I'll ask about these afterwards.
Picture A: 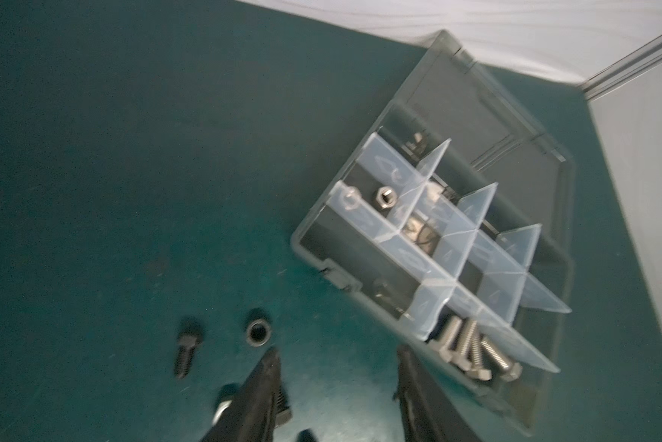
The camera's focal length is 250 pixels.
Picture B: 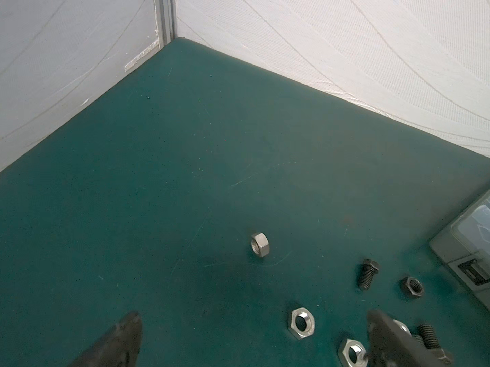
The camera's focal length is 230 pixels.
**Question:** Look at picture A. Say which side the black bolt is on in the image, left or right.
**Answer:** Left

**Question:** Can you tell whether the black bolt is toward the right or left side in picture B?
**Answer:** Right

